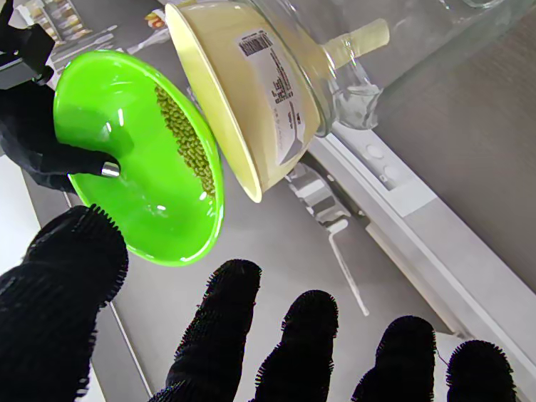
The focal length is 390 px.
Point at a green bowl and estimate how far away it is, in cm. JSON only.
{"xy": [155, 201], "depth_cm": 35.0}
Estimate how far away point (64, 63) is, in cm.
78.2
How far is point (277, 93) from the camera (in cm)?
19.1
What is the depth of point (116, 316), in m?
0.537
